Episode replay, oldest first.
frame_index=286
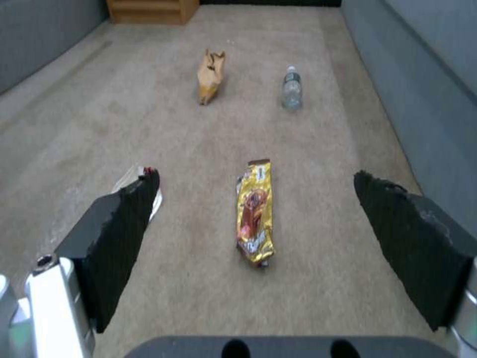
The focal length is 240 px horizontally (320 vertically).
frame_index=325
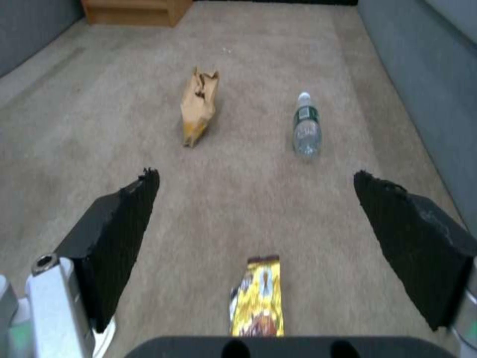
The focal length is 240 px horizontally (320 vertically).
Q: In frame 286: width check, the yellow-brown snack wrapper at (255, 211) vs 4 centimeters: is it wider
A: yes
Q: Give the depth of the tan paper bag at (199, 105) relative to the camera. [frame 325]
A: roughly 56.3 centimeters
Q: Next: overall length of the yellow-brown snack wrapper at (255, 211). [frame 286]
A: roughly 19.4 centimeters
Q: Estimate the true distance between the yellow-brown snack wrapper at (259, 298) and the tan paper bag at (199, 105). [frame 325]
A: roughly 36.5 centimeters
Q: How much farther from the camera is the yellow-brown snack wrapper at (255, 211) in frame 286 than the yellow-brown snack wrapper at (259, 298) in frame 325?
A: 13.0 centimeters
